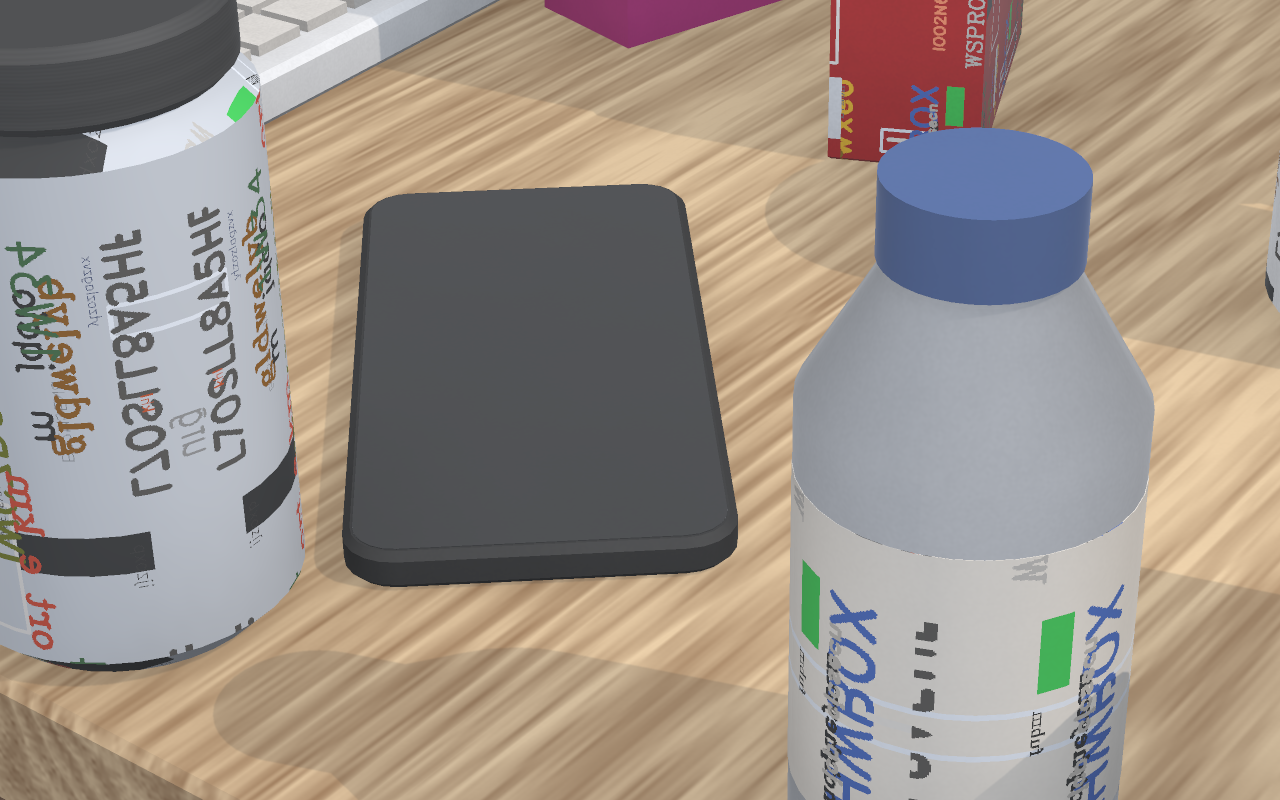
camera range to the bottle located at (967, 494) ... 364 mm
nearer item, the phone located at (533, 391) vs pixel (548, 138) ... The phone located at (533, 391)
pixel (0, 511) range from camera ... 448 mm
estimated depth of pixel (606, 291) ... 572 mm
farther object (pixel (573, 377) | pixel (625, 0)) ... Pixel (625, 0)
